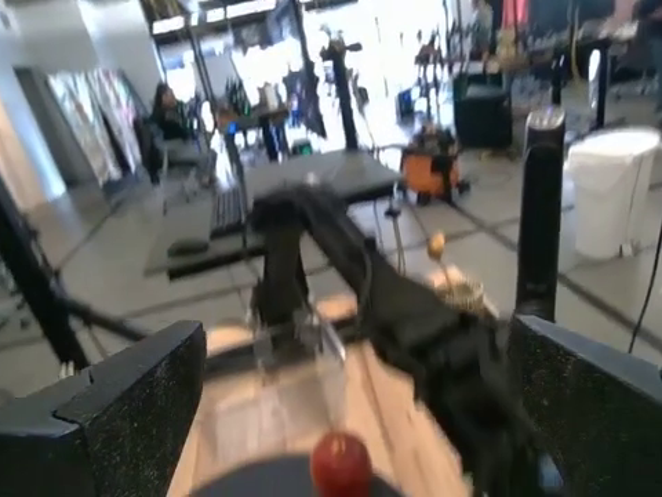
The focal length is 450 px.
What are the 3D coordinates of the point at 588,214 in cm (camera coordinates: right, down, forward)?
(146.7, -19.2, 257.6)

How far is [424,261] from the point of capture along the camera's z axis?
2.95 meters

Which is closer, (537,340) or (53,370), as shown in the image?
(537,340)

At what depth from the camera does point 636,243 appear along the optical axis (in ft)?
8.60

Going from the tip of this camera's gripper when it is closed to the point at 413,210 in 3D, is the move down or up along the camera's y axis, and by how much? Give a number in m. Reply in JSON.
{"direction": "up", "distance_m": 0.340}

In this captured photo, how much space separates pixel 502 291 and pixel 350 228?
2235 mm

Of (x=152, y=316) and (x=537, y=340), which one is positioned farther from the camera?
(x=152, y=316)

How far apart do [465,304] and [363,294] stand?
406mm

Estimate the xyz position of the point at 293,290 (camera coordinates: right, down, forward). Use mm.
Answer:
(-65, 72, 765)

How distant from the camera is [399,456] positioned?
0.60 metres

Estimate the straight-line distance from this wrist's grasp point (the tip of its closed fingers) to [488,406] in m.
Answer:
0.25

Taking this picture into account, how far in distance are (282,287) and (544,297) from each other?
52.17 inches

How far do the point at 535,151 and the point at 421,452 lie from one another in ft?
4.24

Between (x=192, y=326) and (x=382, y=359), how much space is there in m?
0.32

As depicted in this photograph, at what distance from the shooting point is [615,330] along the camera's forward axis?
2.00m

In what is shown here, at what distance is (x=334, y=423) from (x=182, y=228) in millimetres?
946

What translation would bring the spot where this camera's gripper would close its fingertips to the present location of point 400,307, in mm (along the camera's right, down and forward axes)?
(53, 32, 284)

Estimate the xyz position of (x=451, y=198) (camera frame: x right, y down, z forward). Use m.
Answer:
(1.049, -0.438, 3.929)

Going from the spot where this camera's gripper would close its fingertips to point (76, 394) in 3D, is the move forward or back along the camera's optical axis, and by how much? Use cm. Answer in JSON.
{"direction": "back", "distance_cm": 4.5}

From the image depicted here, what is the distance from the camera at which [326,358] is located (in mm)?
767

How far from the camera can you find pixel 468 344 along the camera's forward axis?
33.5 cm

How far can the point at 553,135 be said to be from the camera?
5.069 feet

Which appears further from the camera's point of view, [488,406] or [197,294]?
[197,294]

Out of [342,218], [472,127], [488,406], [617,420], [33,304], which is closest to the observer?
[617,420]

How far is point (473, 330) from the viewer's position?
1.109ft

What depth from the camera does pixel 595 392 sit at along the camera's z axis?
80mm

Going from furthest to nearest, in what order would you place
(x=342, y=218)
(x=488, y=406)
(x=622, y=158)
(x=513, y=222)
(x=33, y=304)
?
(x=513, y=222)
(x=622, y=158)
(x=33, y=304)
(x=342, y=218)
(x=488, y=406)
